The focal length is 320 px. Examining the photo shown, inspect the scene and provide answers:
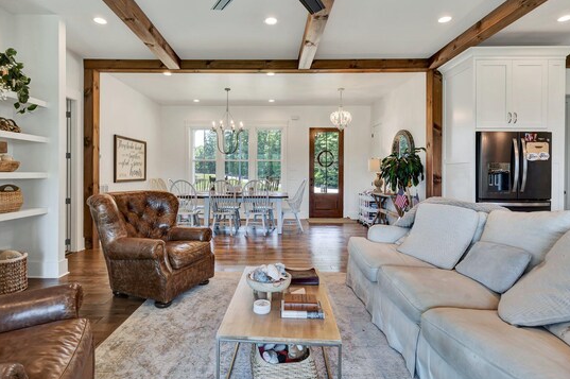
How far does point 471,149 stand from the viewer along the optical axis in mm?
4028

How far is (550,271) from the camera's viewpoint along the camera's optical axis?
1.60 metres

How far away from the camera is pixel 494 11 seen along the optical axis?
128 inches

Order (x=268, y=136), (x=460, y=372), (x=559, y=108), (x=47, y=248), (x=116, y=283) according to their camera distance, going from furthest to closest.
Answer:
(x=268, y=136), (x=559, y=108), (x=47, y=248), (x=116, y=283), (x=460, y=372)

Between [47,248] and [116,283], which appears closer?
[116,283]

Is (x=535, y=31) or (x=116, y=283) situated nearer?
(x=116, y=283)

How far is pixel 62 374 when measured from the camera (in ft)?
3.80

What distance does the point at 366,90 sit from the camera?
6312 mm

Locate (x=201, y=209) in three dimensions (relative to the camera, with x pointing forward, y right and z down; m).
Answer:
(6.34, -1.71, 0.40)

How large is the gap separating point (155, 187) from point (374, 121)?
5.09 m

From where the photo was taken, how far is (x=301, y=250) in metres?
4.69

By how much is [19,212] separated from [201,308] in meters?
2.05

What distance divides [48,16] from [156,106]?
4.14m

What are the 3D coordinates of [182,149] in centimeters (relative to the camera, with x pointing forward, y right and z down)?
(766, -257, -101)

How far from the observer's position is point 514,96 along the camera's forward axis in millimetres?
3944

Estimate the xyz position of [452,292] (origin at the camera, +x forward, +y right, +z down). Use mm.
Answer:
(1916, 967, 593)

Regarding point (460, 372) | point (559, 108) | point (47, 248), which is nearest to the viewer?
point (460, 372)

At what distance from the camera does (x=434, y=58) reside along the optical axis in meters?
4.52

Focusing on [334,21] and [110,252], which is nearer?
[110,252]

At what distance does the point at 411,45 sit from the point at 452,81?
831 mm

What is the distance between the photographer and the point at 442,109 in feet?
15.3

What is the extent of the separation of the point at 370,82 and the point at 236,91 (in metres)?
2.59

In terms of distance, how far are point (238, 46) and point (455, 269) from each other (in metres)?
3.53
